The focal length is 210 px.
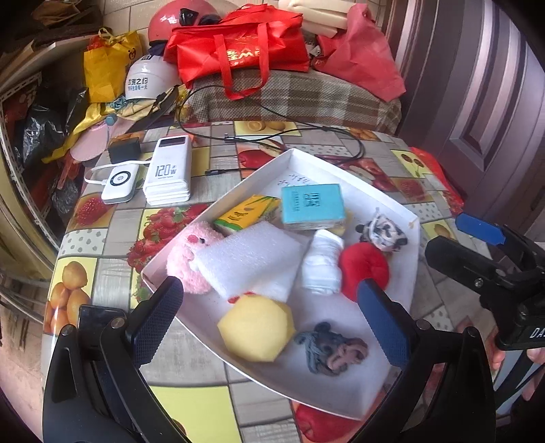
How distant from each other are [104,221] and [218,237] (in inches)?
8.03

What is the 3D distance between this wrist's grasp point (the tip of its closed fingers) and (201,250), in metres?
0.083

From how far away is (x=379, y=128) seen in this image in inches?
24.59

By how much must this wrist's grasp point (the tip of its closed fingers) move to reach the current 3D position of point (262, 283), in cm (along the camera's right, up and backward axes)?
(-0.7, -1.9, -5.2)

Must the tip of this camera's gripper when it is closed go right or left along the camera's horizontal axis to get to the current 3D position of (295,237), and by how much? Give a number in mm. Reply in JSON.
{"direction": "right", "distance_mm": 30}

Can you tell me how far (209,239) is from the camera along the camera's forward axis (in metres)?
0.199

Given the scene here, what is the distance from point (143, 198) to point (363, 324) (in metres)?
0.357

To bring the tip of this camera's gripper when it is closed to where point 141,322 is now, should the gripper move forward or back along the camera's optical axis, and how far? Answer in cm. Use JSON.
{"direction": "back", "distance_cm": 6.4}

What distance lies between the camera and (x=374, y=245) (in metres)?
0.221

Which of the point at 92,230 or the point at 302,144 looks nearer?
the point at 92,230

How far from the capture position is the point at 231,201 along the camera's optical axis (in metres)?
0.264

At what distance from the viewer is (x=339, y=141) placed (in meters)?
0.485

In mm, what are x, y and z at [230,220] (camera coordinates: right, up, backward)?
(-45, 3, -235)

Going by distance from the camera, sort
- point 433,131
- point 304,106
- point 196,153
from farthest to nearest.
point 433,131, point 304,106, point 196,153

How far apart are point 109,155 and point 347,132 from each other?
0.587m

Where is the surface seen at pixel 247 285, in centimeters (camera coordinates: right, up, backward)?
(-1.9, -5.2, -17.0)

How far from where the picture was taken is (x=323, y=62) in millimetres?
554

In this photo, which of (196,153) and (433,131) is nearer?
(196,153)

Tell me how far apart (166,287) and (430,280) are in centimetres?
35.1

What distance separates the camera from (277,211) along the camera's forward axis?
24.8cm

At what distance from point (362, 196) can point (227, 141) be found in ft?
0.963

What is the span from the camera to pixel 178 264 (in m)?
0.183

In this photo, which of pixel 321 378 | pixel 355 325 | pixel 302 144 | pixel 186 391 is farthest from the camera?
pixel 302 144

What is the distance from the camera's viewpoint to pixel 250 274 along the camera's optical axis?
0.573 feet

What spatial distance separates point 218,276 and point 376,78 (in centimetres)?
70.3

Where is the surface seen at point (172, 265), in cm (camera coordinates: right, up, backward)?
(-9.3, -4.0, -18.2)

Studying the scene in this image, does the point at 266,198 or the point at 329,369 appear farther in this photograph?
the point at 266,198
